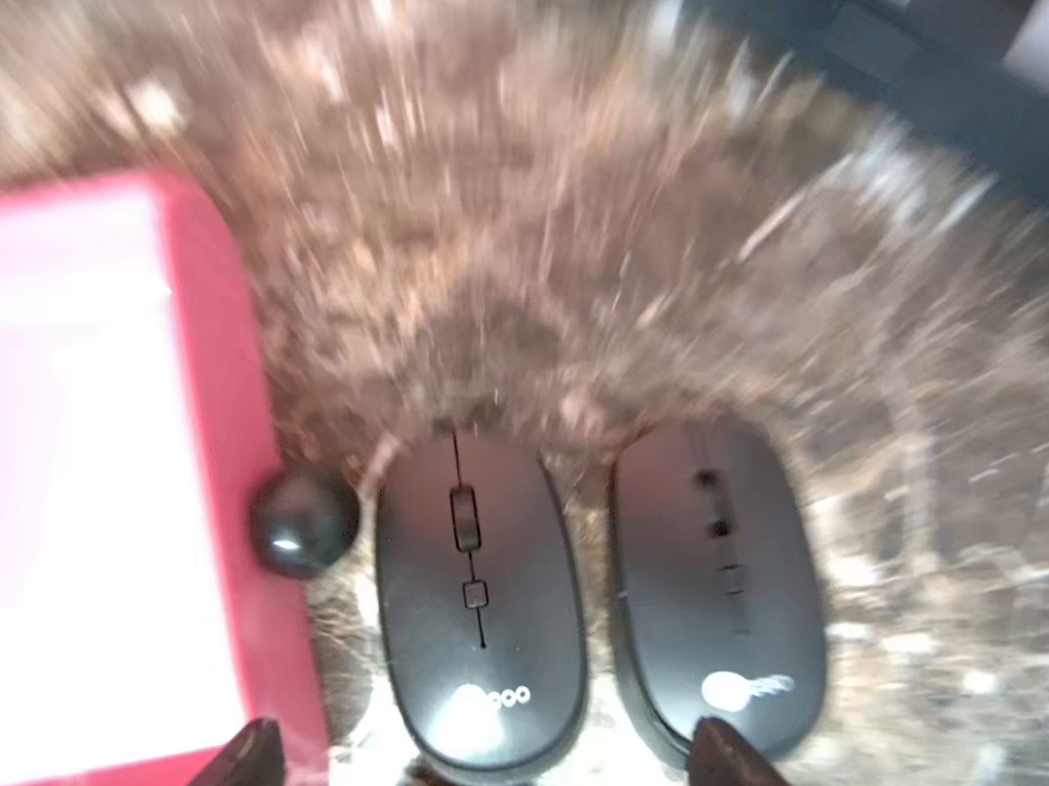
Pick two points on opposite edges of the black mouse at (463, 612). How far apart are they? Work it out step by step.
Actual size ≈ 5.5 cm
Endpoints: (381, 622), (579, 599)
Size in the image = √((579 − 381)² + (622 − 599)²) = 199 px
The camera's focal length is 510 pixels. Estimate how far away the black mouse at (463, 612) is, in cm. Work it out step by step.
Depth = focal length × actual size / size in the image = 510 × 5.5 / 199 = 14.1 cm
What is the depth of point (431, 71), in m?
0.16
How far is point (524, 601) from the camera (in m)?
0.14
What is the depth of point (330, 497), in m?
0.14
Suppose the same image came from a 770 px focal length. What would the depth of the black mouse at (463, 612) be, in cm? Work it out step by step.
Depth = focal length × actual size / size in the image = 770 × 5.5 / 199 = 21.3 cm
